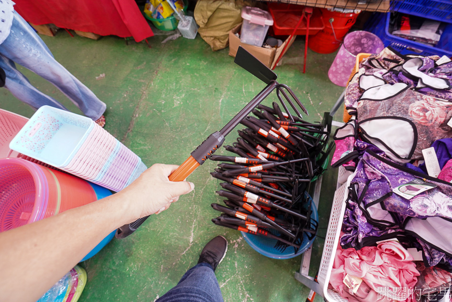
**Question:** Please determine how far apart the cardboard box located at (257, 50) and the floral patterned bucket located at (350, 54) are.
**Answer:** 42.5 cm

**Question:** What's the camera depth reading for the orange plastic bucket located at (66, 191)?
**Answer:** 67.8 cm

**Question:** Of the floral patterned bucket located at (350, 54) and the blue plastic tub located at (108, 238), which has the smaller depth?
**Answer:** The blue plastic tub

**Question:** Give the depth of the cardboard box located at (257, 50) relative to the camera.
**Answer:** 119.3 cm

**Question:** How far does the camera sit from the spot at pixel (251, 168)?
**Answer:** 80.0 cm

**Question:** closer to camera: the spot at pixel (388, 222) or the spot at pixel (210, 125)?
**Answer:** The spot at pixel (388, 222)

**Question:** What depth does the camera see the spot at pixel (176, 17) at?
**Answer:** 138.6 cm

